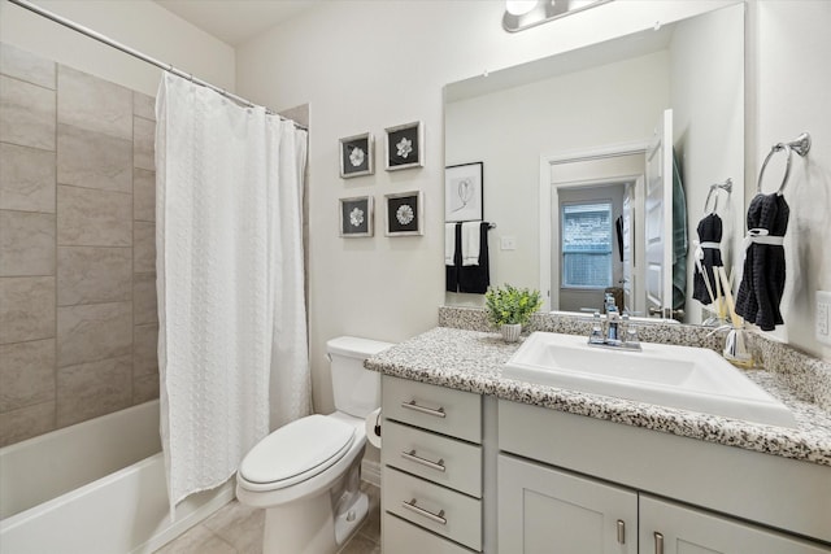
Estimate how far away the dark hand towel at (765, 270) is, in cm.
82.1
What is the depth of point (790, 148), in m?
0.819
